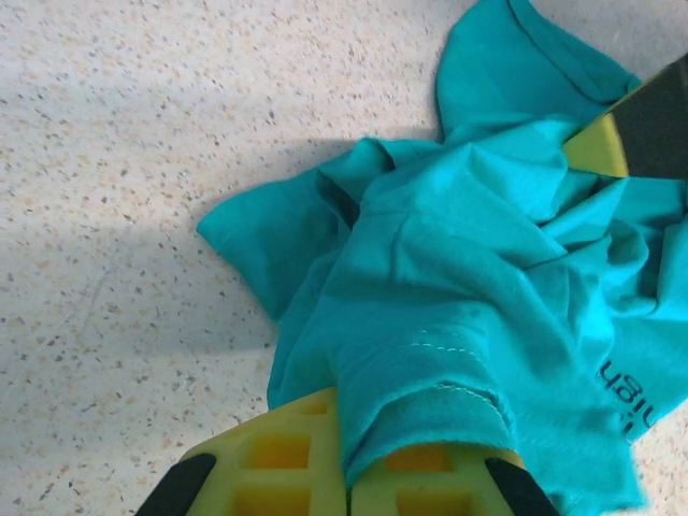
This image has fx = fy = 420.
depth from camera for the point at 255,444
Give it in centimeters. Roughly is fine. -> 7
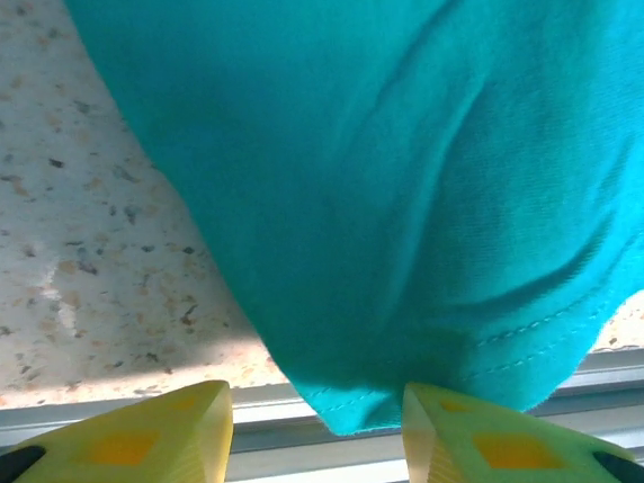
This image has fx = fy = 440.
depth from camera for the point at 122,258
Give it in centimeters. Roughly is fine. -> 9
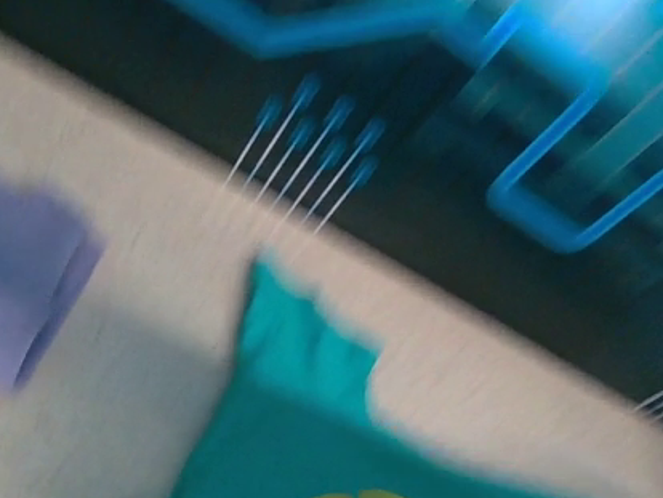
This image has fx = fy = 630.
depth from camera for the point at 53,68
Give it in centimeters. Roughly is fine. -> 62
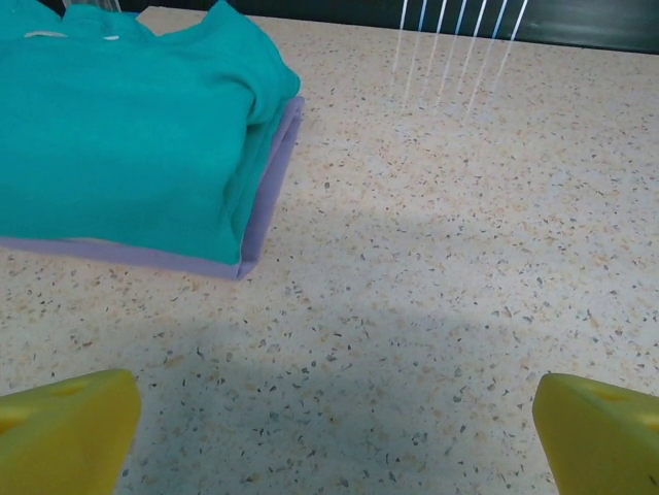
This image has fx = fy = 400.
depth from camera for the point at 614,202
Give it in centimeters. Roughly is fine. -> 24
